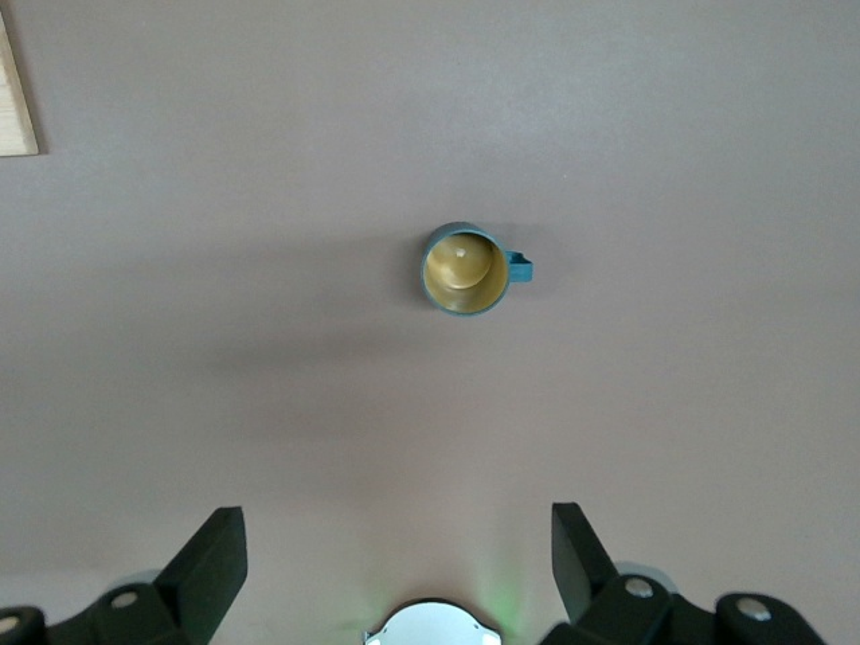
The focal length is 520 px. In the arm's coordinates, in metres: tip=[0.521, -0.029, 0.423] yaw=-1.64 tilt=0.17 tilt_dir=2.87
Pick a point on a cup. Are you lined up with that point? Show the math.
Cup: pixel (466, 269)
Spot straight below the gripper: (431, 274)
Gap right in the image ≈ 0.038 m
Gap up in the image ≈ 0.004 m
Image right, in the arm's axes = (cos(yaw), sin(yaw)) = (cos(-1.64), sin(-1.64)) = (-0.069, -0.998)
Image up, in the arm's axes = (-sin(yaw), cos(yaw)) = (0.998, -0.069)
Move = gap right · image right + gap up · image up = 0.038 · (-0.069, -0.998) + 0.004 · (0.998, -0.069) = (0.001, -0.038) m
Goal = tip + move = (0.521, -0.029) + (0.001, -0.038) = (0.522, -0.067) m
Length of the move = √(0.001² + (-0.038)²) = 0.038 m
Lined up (within 0.02 m)? 0.038 ≥ 0.02, so no
